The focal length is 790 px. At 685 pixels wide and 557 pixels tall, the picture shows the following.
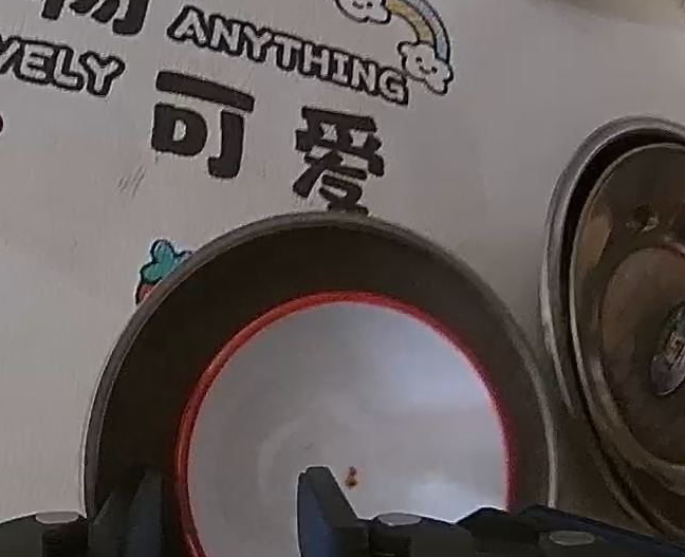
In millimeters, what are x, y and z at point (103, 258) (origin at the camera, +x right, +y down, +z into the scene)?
(-67, -6, 216)

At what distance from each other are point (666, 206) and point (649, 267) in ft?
0.087

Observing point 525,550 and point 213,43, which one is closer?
point 525,550

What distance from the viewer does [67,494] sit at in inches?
7.68

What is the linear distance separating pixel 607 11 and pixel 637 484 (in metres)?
0.227

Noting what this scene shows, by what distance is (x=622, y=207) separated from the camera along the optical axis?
28.9 cm

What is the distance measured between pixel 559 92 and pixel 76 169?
0.205 m

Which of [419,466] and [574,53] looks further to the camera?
[574,53]

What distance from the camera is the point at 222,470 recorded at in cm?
15.4

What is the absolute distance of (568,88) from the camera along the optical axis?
0.327 metres

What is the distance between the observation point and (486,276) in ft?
0.910

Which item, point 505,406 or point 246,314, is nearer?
point 246,314

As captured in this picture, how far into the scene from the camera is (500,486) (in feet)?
0.582

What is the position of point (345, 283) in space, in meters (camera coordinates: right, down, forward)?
(0.001, 0.001, 0.177)

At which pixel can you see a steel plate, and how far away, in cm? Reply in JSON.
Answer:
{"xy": [149, 353], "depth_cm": 15.5}

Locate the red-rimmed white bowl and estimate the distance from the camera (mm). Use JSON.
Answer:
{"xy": [345, 406], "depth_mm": 171}

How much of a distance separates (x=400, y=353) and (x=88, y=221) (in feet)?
0.323

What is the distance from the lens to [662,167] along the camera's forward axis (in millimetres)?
300

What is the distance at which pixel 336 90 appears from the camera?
268 mm
